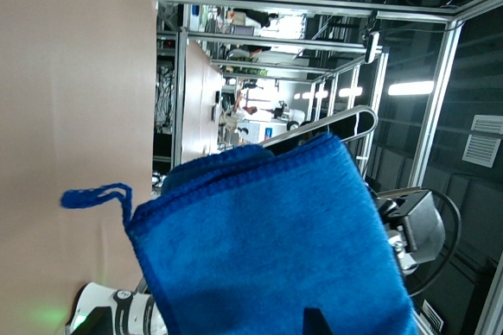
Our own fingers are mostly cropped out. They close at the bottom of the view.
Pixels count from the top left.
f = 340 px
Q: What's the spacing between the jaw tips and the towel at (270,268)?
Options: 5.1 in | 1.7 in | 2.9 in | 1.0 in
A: 1.7 in
